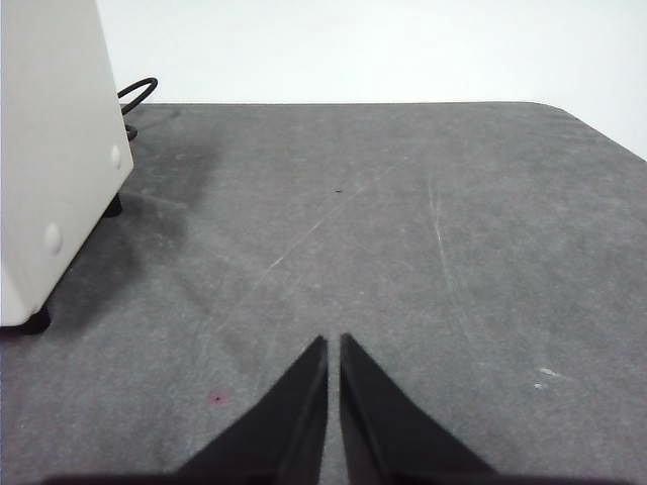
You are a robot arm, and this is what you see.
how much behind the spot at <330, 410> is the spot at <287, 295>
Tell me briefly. About 3.0 inches further away.
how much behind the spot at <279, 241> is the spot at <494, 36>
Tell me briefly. About 10.8 inches further away.
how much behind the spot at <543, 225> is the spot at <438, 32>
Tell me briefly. About 9.1 inches further away.
